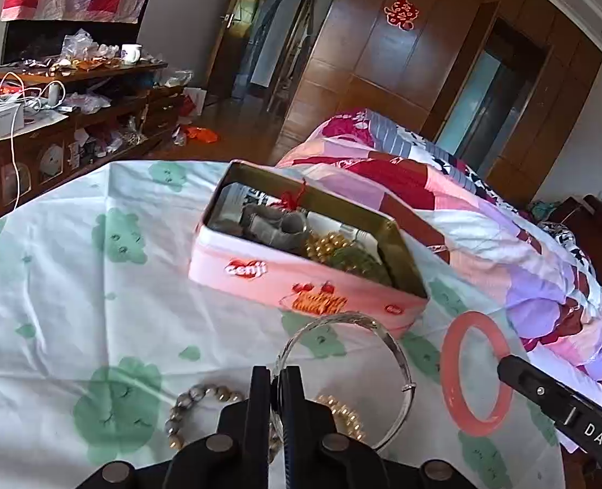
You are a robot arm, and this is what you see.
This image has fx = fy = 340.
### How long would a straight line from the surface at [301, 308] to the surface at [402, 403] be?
around 4.2 inches

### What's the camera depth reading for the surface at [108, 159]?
around 52.2 inches

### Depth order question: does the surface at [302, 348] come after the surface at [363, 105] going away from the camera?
no

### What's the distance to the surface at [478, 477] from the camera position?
around 7.1 inches

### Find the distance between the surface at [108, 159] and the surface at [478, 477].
around 64.4 inches

